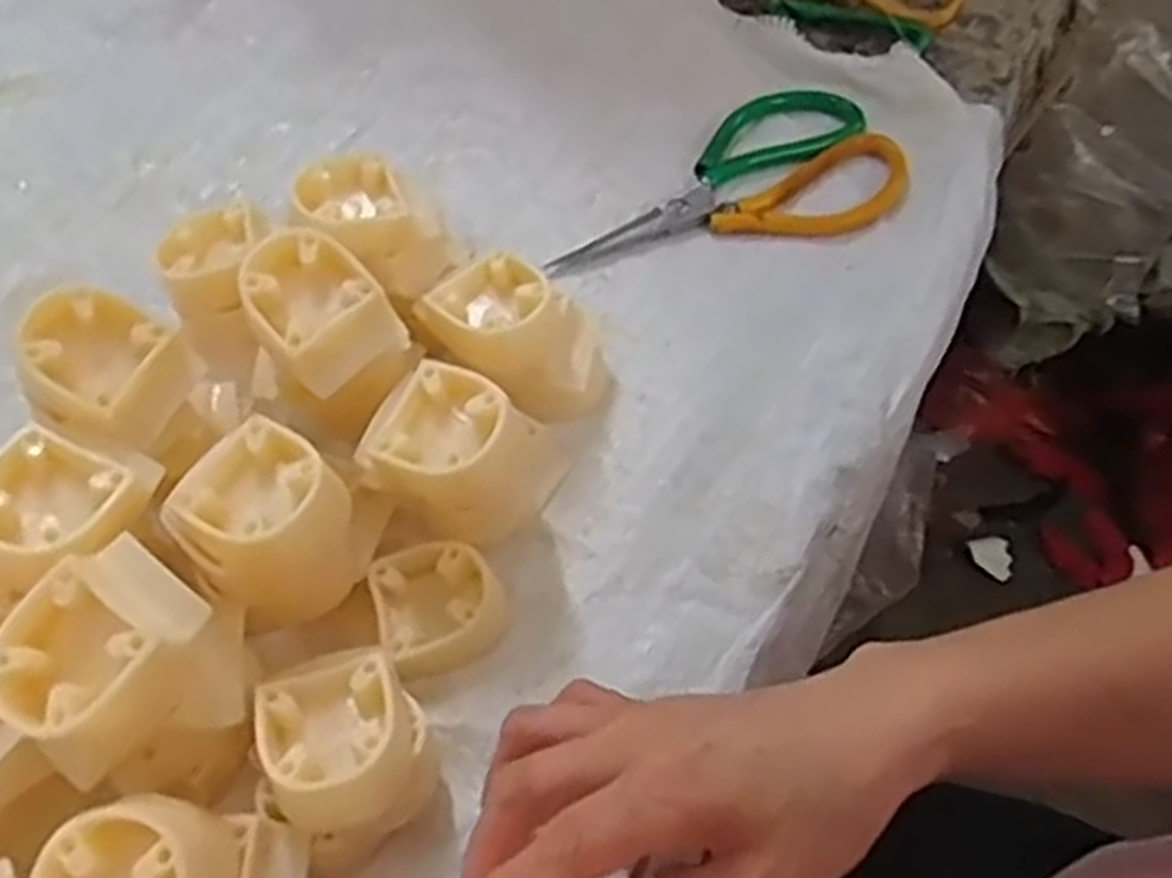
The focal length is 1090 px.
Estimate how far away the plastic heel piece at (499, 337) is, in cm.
48.0
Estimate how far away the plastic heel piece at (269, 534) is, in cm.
38.4
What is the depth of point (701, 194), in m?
0.555
